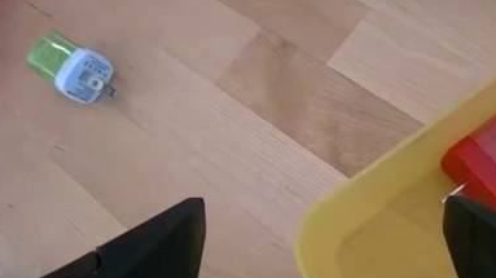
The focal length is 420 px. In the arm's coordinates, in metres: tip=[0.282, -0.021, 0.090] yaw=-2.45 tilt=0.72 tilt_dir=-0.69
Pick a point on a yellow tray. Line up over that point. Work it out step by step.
Yellow tray: at (377, 269)
Spot straight below the gripper: (348, 256)
Error right in the image ≈ 0.013 m
Error up in the image ≈ -0.006 m
Image right, in the arm's axes = (cos(yaw), sin(yaw)) = (cos(-2.45), sin(-2.45)) = (-0.770, -0.638)
Image up, in the arm's axes = (-sin(yaw), cos(yaw)) = (0.638, -0.770)
Move = error right × image right + error up × image up = 0.013 × (-0.770, -0.638) + (-0.006) × (0.638, -0.770) = (-0.014, -0.004) m
Target = tip + move = (0.282, -0.021) + (-0.014, -0.004) = (0.268, -0.025) m
Length of the move = √((-0.014)² + (-0.004)²) = 0.015 m
Lined up already (within 0.02 m)? 0.015 < 0.02, so yes
